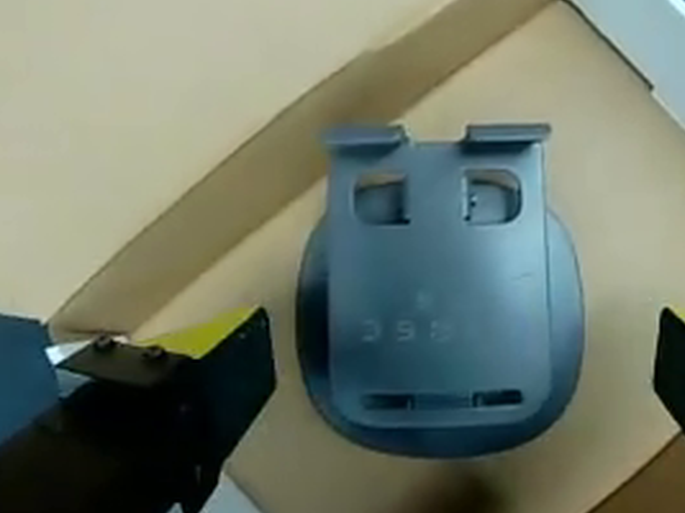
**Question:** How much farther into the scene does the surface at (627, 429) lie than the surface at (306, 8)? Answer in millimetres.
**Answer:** 28

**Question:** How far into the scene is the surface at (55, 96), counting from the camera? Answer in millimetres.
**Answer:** 123

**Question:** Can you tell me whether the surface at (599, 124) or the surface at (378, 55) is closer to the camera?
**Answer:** surface at (378, 55)

